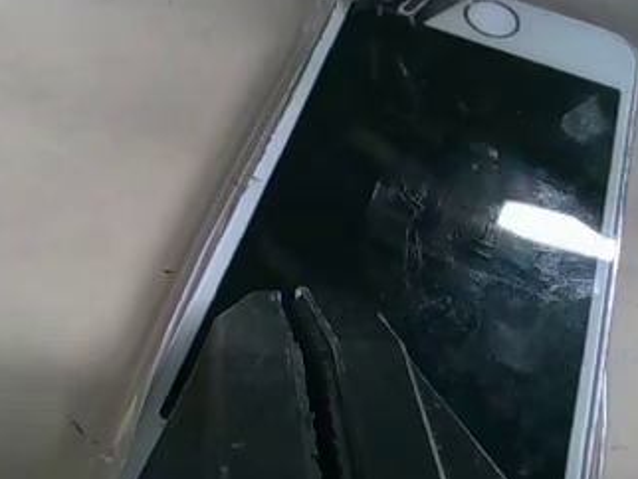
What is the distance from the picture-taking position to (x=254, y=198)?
4.78 inches

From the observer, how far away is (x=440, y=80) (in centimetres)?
14.3

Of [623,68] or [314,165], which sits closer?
[314,165]

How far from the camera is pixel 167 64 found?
137 millimetres

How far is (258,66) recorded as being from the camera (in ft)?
0.47

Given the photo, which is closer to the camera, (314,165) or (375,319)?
(375,319)

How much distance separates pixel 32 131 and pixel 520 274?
80 mm

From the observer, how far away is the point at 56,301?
0.10 m

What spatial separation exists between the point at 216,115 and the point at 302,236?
0.03m

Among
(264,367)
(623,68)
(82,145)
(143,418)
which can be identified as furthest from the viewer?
(623,68)

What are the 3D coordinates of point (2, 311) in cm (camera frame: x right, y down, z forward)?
(-4.2, 1.0, 10.0)

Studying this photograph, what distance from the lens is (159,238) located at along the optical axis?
114mm

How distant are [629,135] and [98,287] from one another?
10.0 centimetres

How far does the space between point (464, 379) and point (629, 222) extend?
4.7cm

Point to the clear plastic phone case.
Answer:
[177, 311]

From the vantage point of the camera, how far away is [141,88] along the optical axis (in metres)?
0.13

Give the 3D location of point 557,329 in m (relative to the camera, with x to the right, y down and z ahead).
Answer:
(0.035, 0.014, 0.122)

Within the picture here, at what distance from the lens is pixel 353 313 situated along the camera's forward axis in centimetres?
8.8
